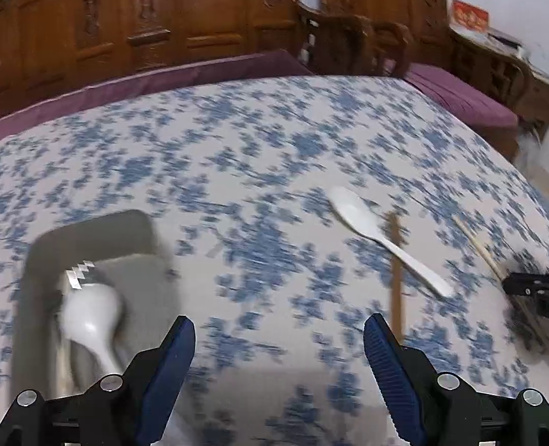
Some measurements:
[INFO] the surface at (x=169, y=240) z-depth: 29 centimeters.
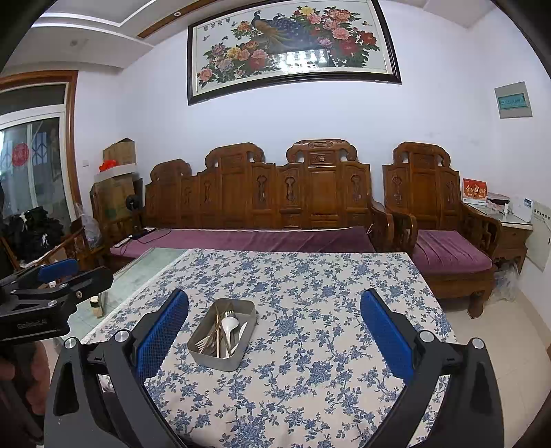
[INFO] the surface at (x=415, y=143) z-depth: 123 centimeters.
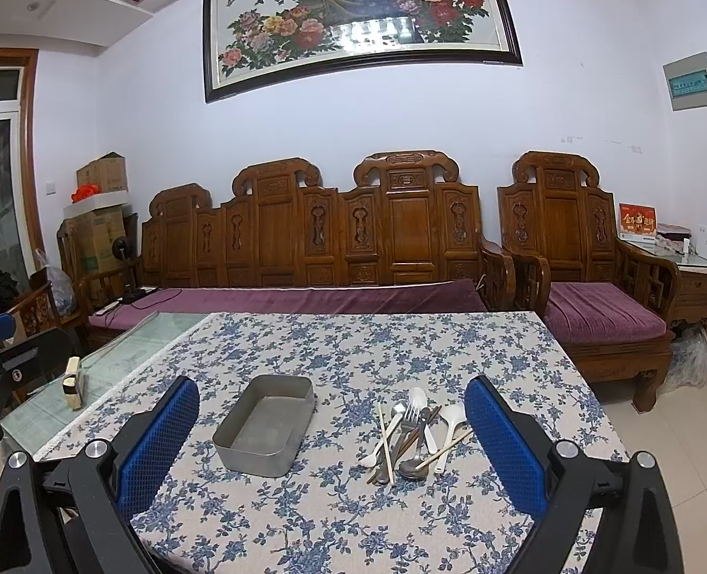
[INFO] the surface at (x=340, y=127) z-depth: 155 centimeters.
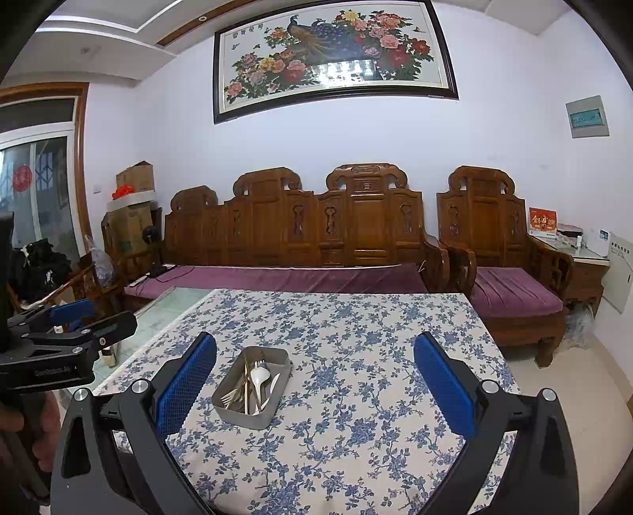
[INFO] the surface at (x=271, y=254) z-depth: 167 centimeters.
